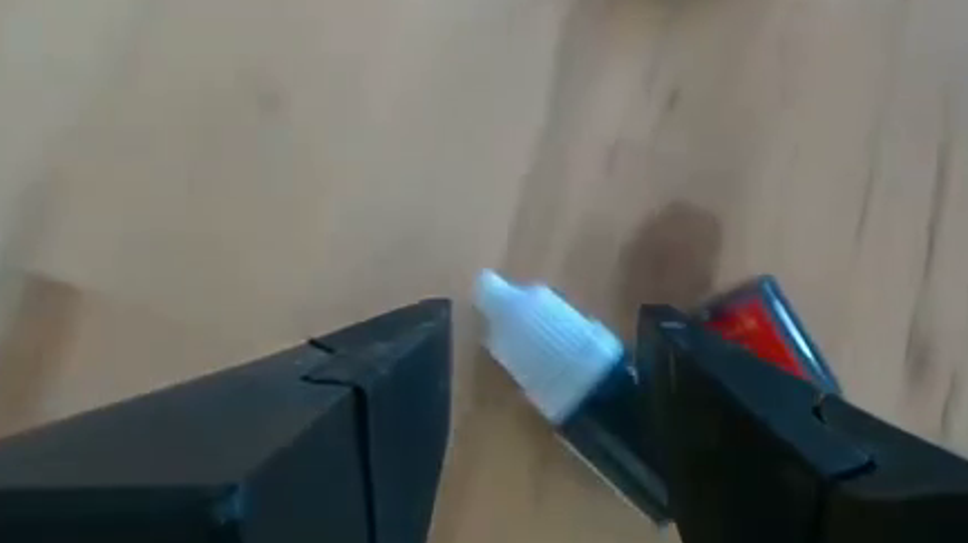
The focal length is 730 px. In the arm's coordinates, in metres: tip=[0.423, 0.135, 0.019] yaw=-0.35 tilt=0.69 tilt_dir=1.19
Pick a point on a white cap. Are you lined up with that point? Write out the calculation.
White cap: at (553, 358)
Where the gripper would land if lowered straight down: (552, 332)
Gap right in the image ≈ 0.000 m
Gap up in the image ≈ -0.004 m
Image right, in the arm's axes = (cos(yaw), sin(yaw)) = (cos(-0.35), sin(-0.35)) = (0.939, -0.343)
Image up, in the arm's axes = (-sin(yaw), cos(yaw)) = (0.343, 0.939)
Move = gap right · image right + gap up · image up = 0.000 · (0.939, -0.343) + (-0.004) · (0.343, 0.939) = (-0.001, -0.004) m
Target = tip + move = (0.423, 0.135) + (-0.001, -0.004) = (0.422, 0.131) m
Length of the move = √((-0.001)² + (-0.004)²) = 0.004 m
Lined up (within 0.02 m)? 0.004 < 0.02, so yes
